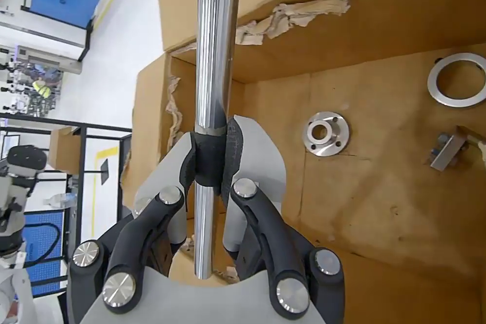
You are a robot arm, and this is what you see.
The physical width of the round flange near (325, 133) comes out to 5.3 centimetres.
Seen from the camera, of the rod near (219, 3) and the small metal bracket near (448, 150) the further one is the small metal bracket.
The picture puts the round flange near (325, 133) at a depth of 29.0 centimetres.
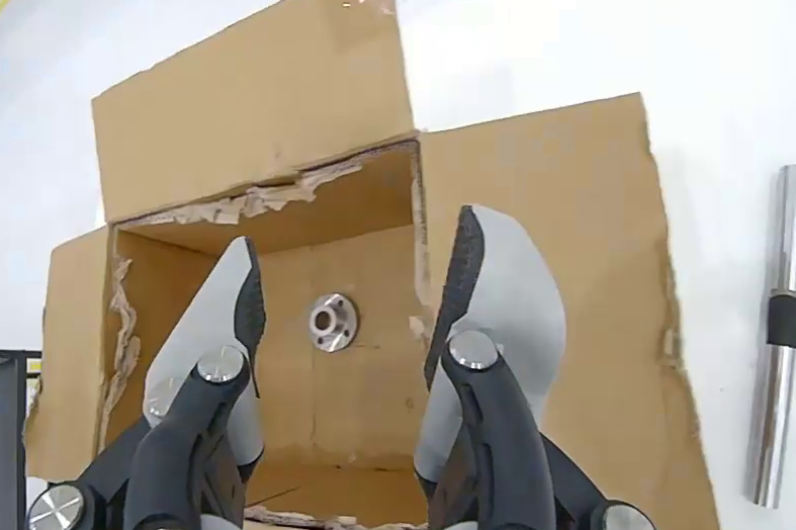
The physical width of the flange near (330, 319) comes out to 5.0 centimetres.
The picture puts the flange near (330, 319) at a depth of 47.6 centimetres.
